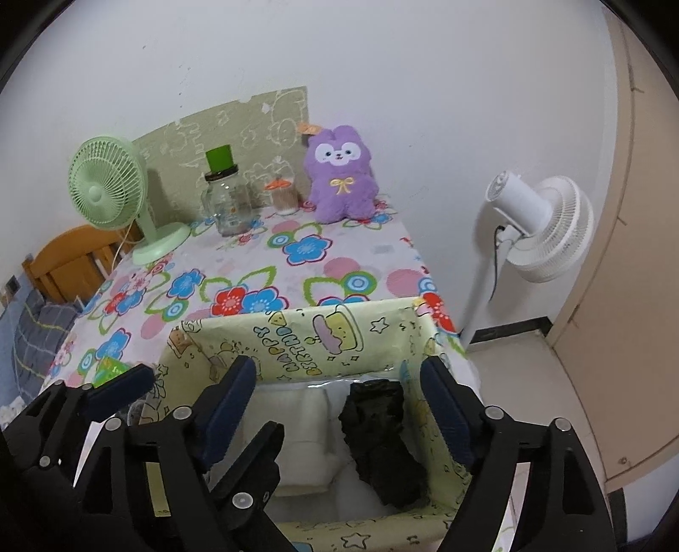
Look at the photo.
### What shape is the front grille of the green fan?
Round

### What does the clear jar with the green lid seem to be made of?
Clear glass or plastic

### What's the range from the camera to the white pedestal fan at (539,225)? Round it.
~18 inches.

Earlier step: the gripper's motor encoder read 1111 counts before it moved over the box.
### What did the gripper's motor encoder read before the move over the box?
1111 counts

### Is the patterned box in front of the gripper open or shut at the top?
Open

